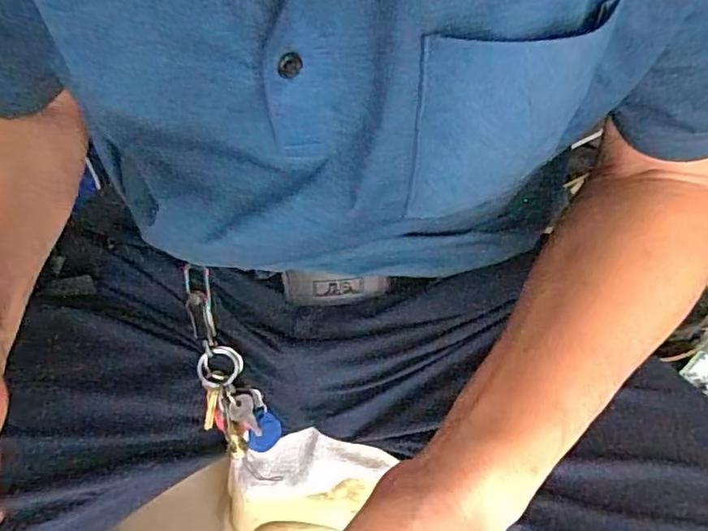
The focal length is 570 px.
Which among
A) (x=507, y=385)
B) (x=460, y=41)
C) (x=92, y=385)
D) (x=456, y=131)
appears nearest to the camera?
(x=460, y=41)

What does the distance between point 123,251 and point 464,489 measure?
12.75 inches

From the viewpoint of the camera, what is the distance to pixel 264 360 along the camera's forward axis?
1.387ft

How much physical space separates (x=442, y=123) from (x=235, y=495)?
1.996 ft

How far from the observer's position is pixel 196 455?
430mm

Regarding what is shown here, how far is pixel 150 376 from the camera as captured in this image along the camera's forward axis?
42.4 centimetres

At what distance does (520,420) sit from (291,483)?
0.308 m

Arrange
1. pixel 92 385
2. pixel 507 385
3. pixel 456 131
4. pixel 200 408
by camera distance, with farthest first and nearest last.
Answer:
pixel 200 408, pixel 92 385, pixel 507 385, pixel 456 131

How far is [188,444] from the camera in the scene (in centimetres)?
42.9

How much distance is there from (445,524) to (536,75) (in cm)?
18.0

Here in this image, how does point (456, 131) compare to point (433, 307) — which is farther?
point (433, 307)

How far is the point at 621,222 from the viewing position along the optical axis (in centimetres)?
30.9

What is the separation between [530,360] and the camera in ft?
0.911

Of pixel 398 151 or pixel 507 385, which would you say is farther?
pixel 507 385

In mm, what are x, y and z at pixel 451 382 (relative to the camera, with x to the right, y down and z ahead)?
(71, 85, 415)

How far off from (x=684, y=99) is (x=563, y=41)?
0.095 m

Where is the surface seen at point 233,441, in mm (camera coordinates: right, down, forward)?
(-94, 136, 443)

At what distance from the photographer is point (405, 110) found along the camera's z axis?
23.4 centimetres

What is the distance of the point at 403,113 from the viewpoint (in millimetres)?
236

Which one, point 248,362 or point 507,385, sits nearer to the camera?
point 507,385

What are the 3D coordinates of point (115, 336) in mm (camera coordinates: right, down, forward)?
(-174, 52, 416)

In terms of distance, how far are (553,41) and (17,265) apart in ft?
0.980

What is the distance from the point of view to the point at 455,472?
24.0cm
